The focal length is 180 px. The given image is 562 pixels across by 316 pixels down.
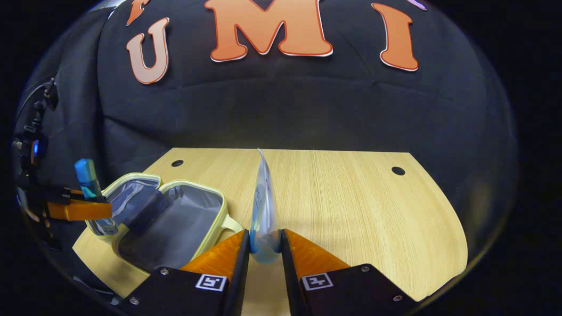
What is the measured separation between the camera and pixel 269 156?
25.94 inches

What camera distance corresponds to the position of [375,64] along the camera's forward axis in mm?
405

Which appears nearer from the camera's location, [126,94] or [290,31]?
[290,31]

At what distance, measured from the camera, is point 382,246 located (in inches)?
11.50

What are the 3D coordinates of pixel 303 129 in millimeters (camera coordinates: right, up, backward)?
(82, 115, -610)

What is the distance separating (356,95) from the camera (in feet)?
1.620

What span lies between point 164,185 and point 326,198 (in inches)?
17.57

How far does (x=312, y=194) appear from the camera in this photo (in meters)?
0.472

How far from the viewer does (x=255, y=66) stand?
1.496ft

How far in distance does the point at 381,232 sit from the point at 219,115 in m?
0.664

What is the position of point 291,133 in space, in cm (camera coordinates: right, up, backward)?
(3.8, 10.2, -62.4)

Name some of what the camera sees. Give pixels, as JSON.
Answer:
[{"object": "pale tube", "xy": [264, 207]}]

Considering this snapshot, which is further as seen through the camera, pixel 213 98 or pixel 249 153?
pixel 249 153

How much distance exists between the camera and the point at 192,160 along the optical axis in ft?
2.151

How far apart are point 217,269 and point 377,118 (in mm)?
652

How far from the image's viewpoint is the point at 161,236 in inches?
11.39

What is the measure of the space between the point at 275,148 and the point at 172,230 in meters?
0.495

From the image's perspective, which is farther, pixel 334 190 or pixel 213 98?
pixel 213 98
